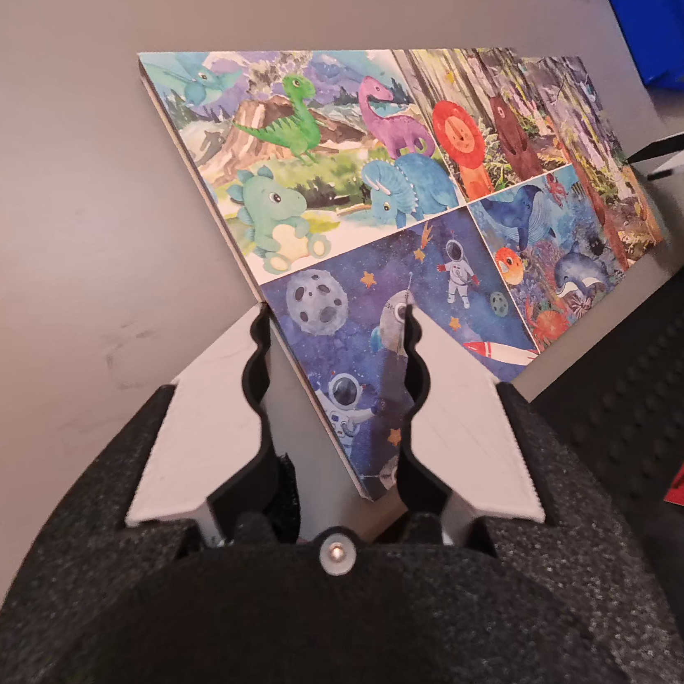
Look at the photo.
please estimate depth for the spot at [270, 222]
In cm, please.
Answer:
16.5 cm
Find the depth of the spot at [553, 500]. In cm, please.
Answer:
6.3 cm
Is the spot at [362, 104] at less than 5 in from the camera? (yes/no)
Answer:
no
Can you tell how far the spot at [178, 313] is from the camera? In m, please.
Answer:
0.141 m
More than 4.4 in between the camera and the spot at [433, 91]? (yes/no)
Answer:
yes
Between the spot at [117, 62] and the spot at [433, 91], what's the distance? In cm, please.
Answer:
20.0 cm
